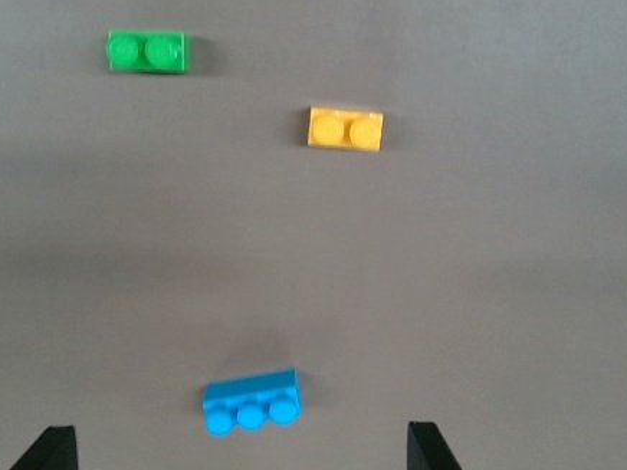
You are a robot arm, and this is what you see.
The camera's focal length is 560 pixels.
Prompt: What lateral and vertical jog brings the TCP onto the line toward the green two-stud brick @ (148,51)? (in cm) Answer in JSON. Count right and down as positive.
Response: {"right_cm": -9.8, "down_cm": -17.7}

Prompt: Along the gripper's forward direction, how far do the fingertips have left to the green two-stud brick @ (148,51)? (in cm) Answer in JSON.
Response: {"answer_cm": 30.7}

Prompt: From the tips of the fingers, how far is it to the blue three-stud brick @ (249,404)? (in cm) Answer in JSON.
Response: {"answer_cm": 39.5}

